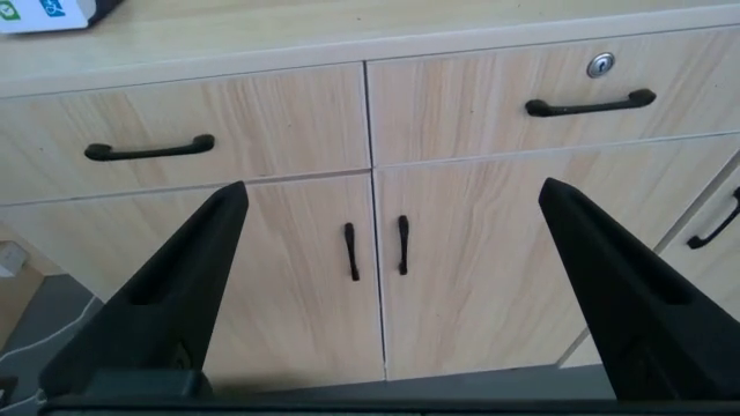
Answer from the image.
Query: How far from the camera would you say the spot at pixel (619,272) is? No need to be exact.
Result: 0.08 meters.
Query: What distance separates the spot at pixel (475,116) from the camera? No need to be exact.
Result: 0.41 meters.
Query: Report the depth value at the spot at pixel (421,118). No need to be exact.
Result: 0.41 meters.
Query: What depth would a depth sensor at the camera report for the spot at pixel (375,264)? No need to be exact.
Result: 0.61 meters.
